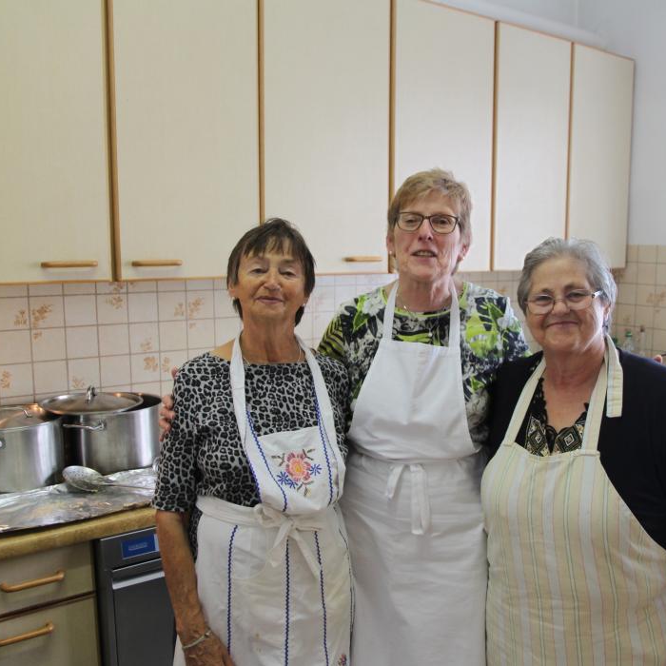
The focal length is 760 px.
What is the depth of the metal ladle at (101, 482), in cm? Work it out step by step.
Edge pixels: (62, 473), (152, 491)
Real size ≈ 22.8 cm
Apparent size = √((152 - 62)² + (491 - 473)²) = 92 px
Depth = focal length × real size / apparent size = 760 × 22.8 / 92 = 188.3 cm
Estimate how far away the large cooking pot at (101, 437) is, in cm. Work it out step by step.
Edge pixels: (40, 405), (160, 405)
Real size ≈ 31.6 cm
Apparent size = 160 - 40 = 120 px
Depth = focal length × real size / apparent size = 760 × 31.6 / 120 = 200.1 cm
